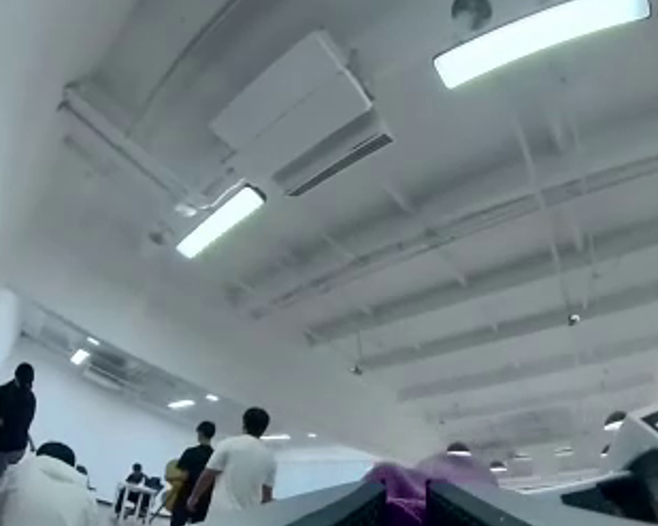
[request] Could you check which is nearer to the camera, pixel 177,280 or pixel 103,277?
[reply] Between pixel 177,280 and pixel 103,277, the one closer to the camera is pixel 103,277.
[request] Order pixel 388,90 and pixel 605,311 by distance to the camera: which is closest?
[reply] Of pixel 605,311 and pixel 388,90, the one nearer the lens is pixel 388,90.
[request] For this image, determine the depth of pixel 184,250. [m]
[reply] The distance from the camera to pixel 184,250 is 2.86m.
